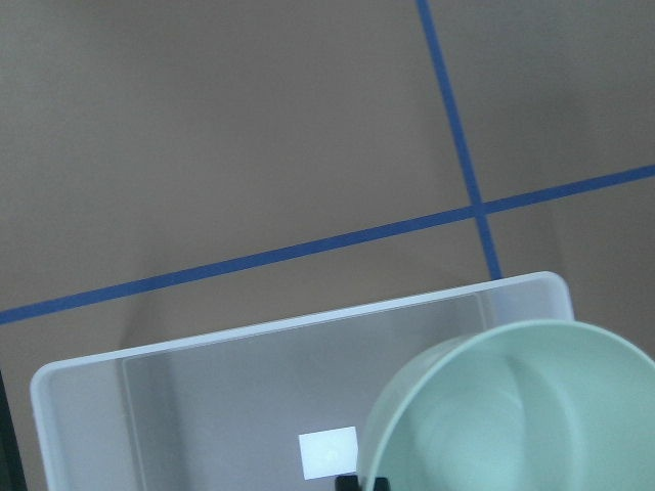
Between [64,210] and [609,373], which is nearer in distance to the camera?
[609,373]

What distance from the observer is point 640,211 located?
390 millimetres

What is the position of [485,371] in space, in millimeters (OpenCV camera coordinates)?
(73, 58, 222)

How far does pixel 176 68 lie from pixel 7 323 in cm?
22.6

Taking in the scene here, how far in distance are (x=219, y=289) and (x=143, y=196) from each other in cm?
9.0

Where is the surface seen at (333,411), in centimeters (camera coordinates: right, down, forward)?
(0.4, 12.2, 35.6)

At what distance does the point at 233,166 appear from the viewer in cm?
36.4

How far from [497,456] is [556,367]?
5.1 centimetres

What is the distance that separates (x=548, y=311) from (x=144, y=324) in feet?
1.00

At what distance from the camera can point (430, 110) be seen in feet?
1.25

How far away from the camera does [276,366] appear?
35.5 cm

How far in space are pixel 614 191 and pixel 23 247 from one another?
46.3 cm

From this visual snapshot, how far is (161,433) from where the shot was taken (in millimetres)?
345

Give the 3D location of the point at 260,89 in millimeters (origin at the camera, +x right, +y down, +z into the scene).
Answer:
(-52, -123, 370)

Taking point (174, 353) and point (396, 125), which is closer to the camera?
point (174, 353)

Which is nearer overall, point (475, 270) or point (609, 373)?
point (609, 373)

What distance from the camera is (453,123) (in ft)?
1.25

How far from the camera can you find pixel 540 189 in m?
0.38

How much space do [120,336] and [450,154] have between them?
0.29m

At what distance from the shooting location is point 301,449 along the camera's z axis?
1.148 feet

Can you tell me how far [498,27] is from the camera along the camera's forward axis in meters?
0.39
